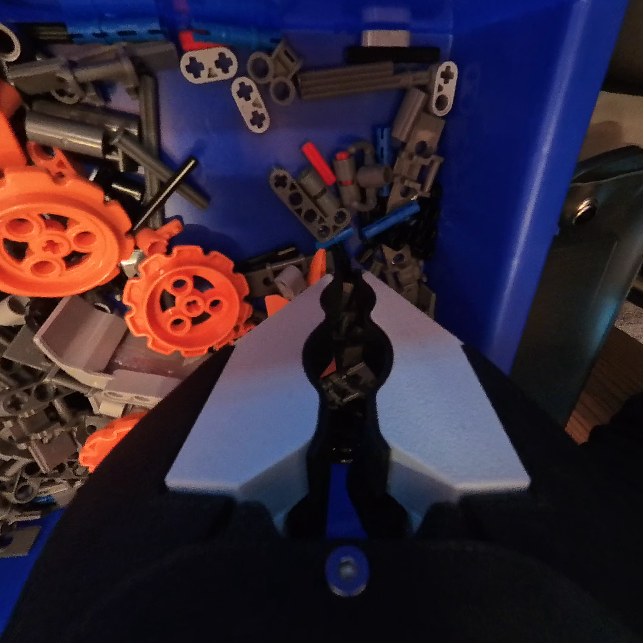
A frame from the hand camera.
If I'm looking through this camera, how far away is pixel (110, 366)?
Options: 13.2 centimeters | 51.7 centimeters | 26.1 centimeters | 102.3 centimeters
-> 13.2 centimeters
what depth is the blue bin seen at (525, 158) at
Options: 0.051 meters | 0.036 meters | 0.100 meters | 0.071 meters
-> 0.100 meters
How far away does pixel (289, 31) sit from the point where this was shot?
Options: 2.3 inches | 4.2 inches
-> 4.2 inches
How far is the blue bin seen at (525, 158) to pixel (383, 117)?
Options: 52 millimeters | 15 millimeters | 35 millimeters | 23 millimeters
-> 52 millimeters
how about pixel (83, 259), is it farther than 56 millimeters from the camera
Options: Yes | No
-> Yes
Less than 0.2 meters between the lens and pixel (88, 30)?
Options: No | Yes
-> Yes
